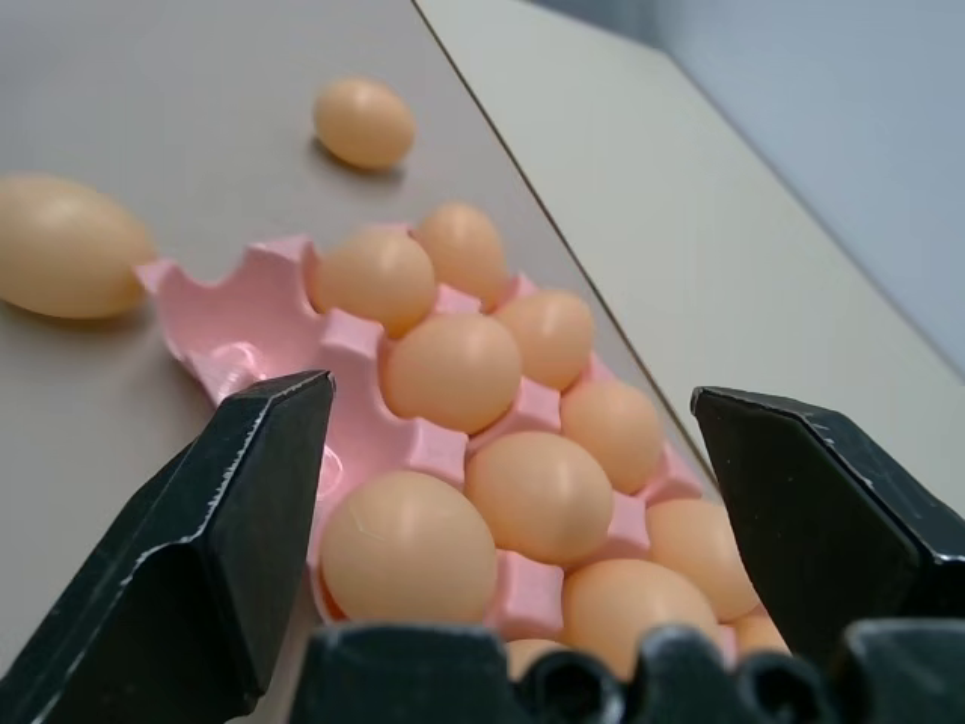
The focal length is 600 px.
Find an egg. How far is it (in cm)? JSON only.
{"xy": [71, 245], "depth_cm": 16.0}
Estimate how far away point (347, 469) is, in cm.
17.3
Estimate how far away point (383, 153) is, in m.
0.282
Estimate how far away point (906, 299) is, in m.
0.516
